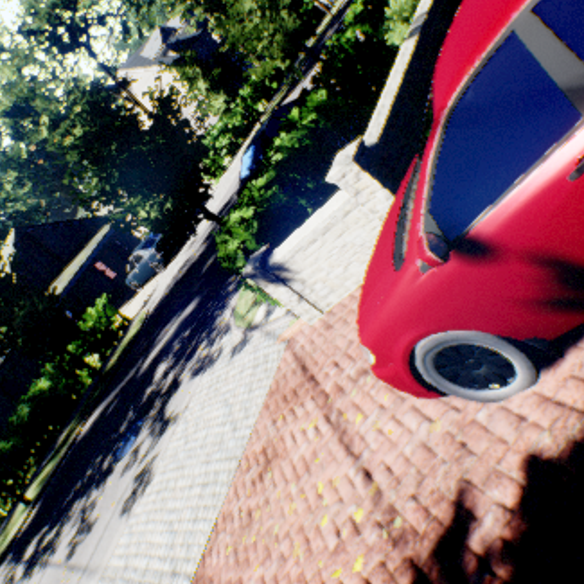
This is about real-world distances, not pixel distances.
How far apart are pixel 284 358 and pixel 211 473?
2.04 m

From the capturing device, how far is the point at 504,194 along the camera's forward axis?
2.98m

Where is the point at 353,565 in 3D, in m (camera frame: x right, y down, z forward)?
(0.40, 1.97, 4.67)

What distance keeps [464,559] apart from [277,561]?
8.57ft

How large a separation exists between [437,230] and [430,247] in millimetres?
215

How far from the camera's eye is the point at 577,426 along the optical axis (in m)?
3.39

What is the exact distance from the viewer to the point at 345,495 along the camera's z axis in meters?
5.33

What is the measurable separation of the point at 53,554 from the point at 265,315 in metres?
7.47

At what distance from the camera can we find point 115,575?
371 inches

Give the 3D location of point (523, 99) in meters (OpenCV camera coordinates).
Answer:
(1.04, -0.89, 2.70)

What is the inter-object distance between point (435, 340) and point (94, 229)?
34827 millimetres

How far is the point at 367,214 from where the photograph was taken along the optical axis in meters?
7.03

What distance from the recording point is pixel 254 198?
35.1 ft

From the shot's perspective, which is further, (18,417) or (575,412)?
(18,417)

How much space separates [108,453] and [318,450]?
9.83m

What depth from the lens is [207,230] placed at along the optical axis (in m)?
23.9

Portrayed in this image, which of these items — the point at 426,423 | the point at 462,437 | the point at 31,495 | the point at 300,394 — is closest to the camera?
the point at 462,437

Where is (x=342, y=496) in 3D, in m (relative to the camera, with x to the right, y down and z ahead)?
(0.39, 1.72, 5.37)

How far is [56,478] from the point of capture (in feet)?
58.4

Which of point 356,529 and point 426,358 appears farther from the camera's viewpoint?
point 356,529

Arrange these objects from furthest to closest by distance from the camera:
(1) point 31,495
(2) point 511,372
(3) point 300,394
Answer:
(1) point 31,495
(3) point 300,394
(2) point 511,372

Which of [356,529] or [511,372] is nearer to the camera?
[511,372]

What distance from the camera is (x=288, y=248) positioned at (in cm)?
797
